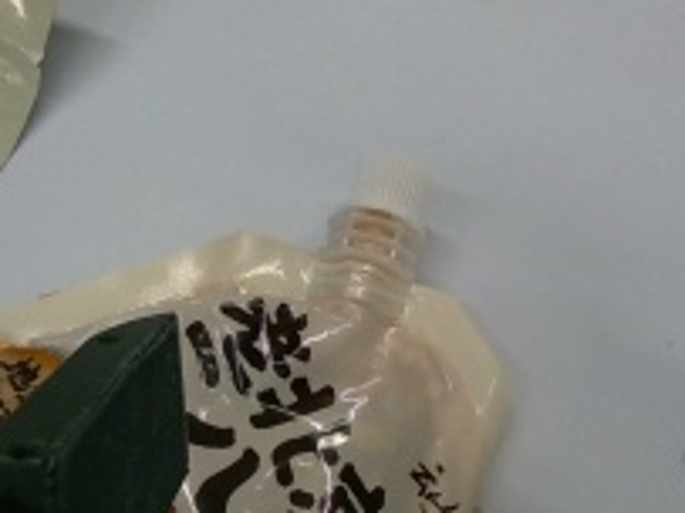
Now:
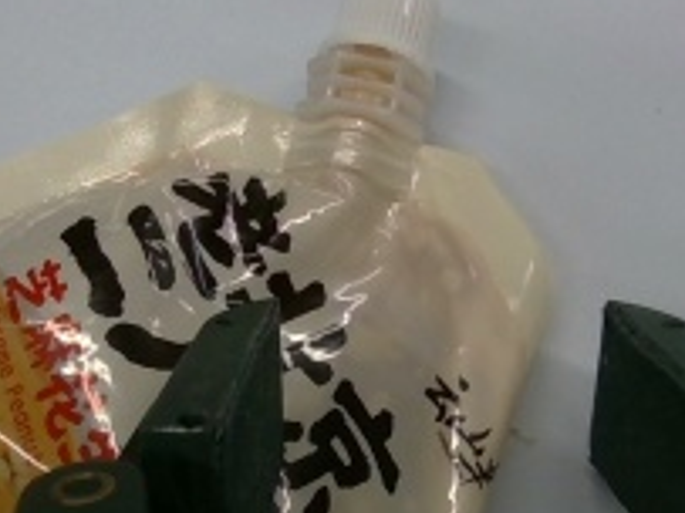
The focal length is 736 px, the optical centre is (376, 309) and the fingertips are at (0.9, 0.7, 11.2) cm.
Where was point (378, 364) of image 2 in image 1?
[374, 451]
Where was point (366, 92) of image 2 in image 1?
[372, 244]
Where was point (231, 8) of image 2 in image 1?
[270, 171]
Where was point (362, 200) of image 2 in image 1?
[366, 325]
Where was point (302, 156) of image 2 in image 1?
[320, 289]
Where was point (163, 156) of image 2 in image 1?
[213, 284]
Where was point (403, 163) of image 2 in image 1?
[398, 298]
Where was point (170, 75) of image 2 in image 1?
[220, 221]
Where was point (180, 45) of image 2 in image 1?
[229, 198]
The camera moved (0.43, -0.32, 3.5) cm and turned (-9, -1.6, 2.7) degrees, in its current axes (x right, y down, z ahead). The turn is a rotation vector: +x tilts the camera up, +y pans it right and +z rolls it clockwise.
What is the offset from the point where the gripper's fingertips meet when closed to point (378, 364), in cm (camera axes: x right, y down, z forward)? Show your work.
In image 1: (374, 451)
Lens distortion: small
Without the rotation = (374, 451) rotated by (9, 1.6, -2.7) degrees = (398, 333)
Disparity in y = 333 - 364 = -31 px
Pixels from centre = 333 - 309 = 24 px
Depth = (focal length * move down - pixels from centre * move ahead) / disparity = (736 * (-0.32) - 24 * 3.5) / (-31) = (-235.52 - 84) / (-31) = -319.52 / (-31) = 10.3 cm
Right of the camera = (x - centre x) * depth / focal length = (378 - 376) * 10.3 / 736 = 0.0 cm
Down from the camera = (y - centre y) * depth / focal length = (364 - 309) * 10.3 / 736 = 0.8 cm
Offset = (right, down, depth) - fingertips = (0.0, 0.8, 10.3) - (0.9, 0.7, 11.2) = (-0.9, 0.1, -0.9) cm
Between the fingers? yes
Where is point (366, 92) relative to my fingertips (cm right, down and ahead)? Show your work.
In image 1: (372, 244)
Lens distortion: small
Without the rotation = (372, 244) rotated by (9, 1.6, -2.7) degrees = (387, 125)
Disparity in y = 125 - 92 = 33 px
Pixels from centre = 125 - 309 = -184 px
Depth = (focal length * move down - pixels from centre * move ahead) / disparity = (736 * (-0.32) - (-184) * 3.5) / 33 = (-235.52 - (-644)) / 33 = 408.48 / 33 = 12.4 cm
Right of the camera = (x - centre x) * depth / focal length = (366 - 376) * 12.4 / 736 = -0.2 cm
Down from the camera = (y - centre y) * depth / focal length = (92 - 309) * 12.4 / 736 = -3.7 cm
Offset = (right, down, depth) - fingertips = (-0.2, -3.7, 12.4) - (0.9, 0.7, 11.2) = (-1.1, -4.4, 1.2) cm
Between the fingers? no
